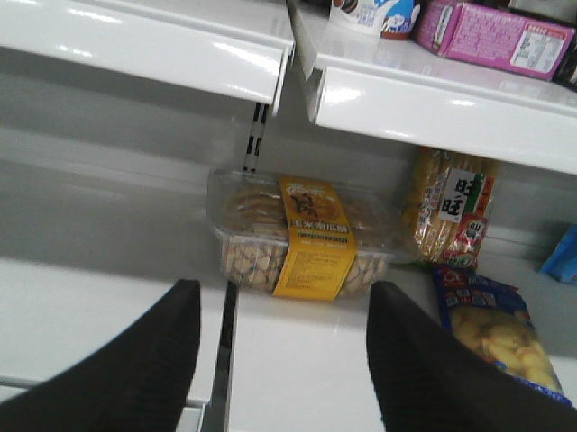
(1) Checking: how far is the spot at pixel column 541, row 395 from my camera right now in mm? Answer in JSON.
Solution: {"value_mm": 70}
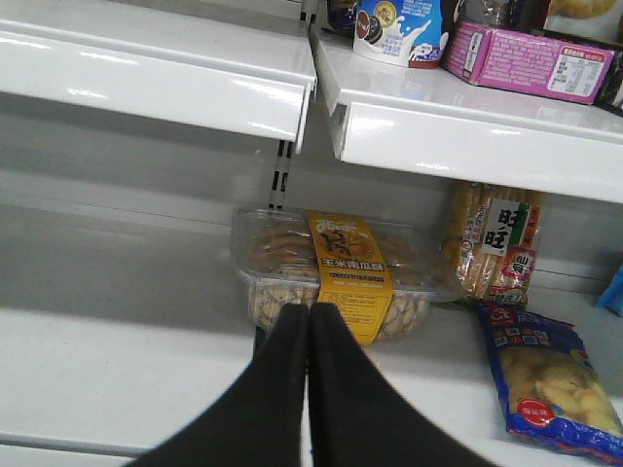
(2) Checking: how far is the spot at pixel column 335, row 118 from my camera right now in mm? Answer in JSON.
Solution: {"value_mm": 258}
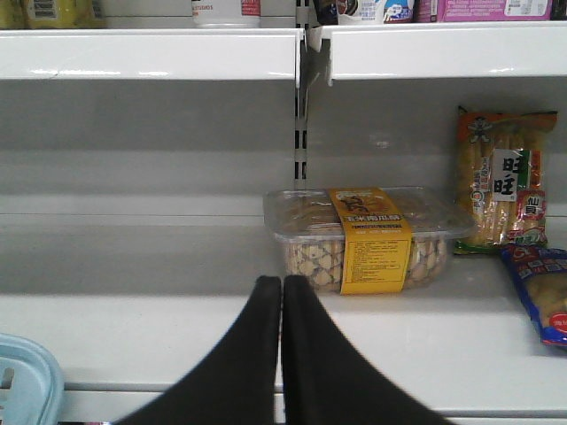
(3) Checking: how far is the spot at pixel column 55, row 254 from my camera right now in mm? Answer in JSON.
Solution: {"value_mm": 632}
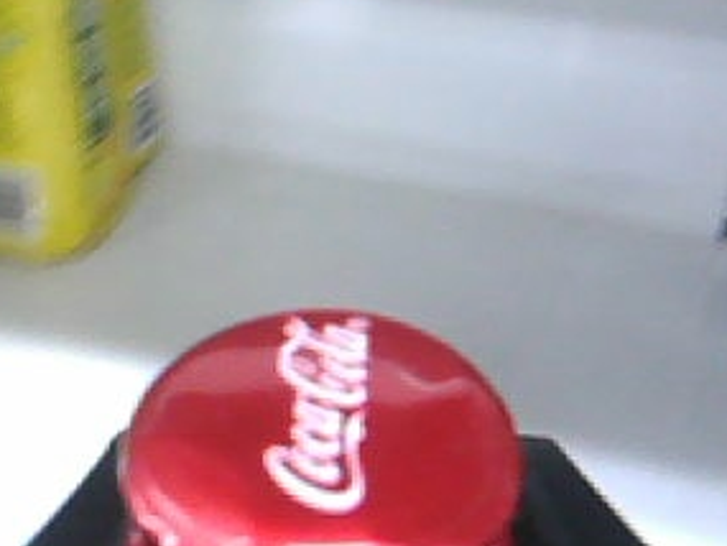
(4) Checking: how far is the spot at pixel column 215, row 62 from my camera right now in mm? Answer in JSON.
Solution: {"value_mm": 576}
